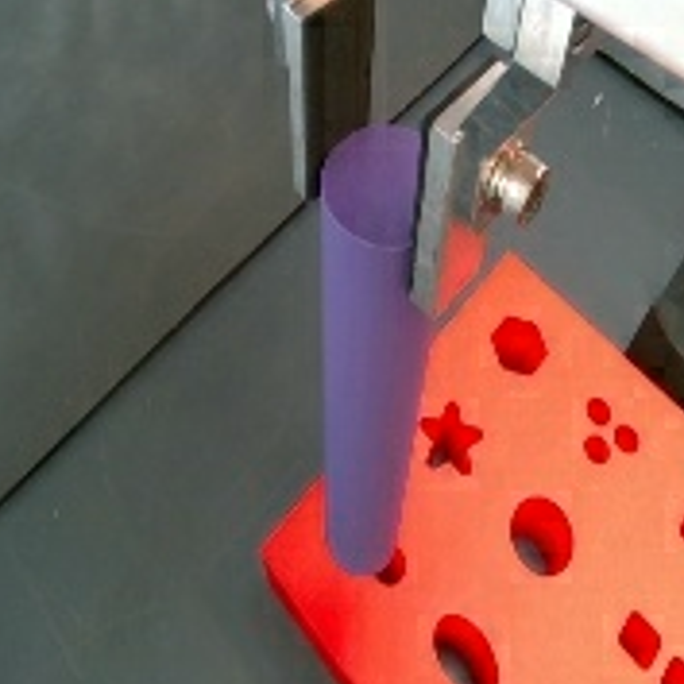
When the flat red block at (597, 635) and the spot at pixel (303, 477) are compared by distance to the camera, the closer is the flat red block at (597, 635).
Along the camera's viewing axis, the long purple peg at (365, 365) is 18 centimeters out.
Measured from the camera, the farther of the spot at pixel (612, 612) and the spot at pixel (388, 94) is the spot at pixel (388, 94).
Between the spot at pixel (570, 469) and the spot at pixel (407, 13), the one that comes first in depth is the spot at pixel (570, 469).
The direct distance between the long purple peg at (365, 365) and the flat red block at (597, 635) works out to 22 centimeters.
